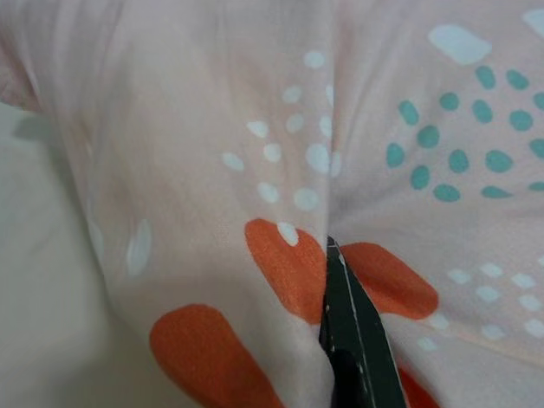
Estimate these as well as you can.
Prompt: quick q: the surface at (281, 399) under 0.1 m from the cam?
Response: yes

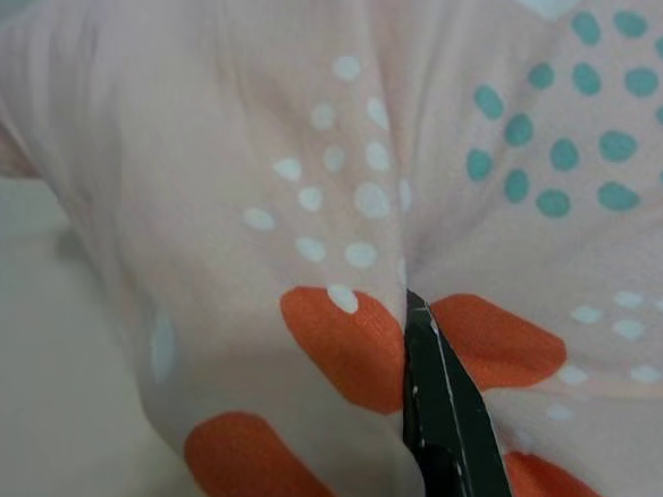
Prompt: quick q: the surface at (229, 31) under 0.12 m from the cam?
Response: yes

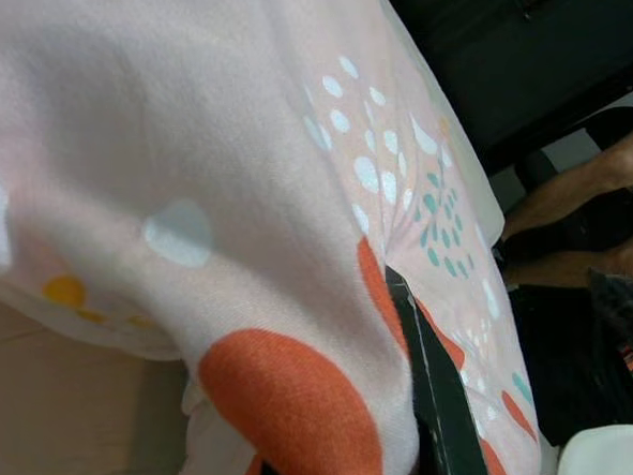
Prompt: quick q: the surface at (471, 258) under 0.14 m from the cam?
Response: no

